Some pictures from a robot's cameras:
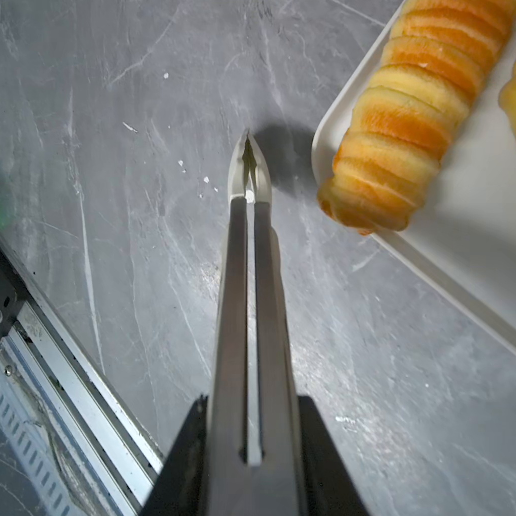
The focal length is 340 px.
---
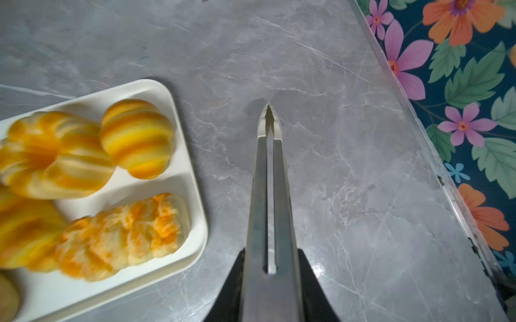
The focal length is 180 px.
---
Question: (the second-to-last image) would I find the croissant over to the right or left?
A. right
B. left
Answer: A

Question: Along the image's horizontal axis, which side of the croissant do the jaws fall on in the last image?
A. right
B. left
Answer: A

